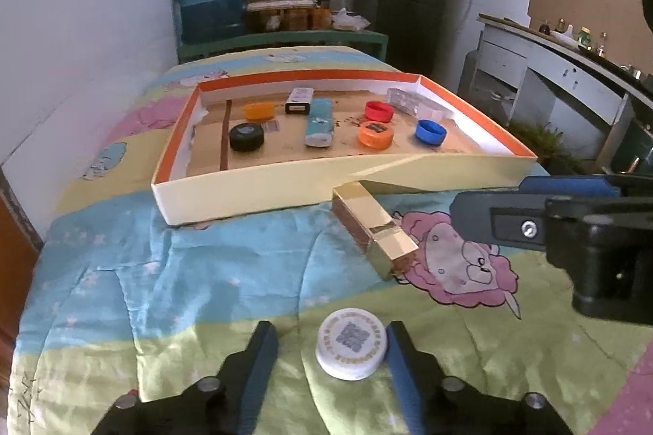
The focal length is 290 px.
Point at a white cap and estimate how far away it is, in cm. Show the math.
Pixel: (350, 350)
Endpoints: (316, 339), (386, 349)
Apparent size = √((386 − 316)² + (349 − 339)²) = 71 px
Real size ≈ 2.9 cm
Depth = focal length × real size ÷ apparent size = 290 × 2.9 ÷ 71 = 11.8 cm
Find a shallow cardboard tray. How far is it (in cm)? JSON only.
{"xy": [240, 192], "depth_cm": 15.8}
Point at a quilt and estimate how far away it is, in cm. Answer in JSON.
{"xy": [193, 282], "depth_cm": 13.7}
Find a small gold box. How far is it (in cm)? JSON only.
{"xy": [376, 233], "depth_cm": 14.6}
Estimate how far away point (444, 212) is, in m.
0.183
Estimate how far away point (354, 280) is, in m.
0.146
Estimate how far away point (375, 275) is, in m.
0.149
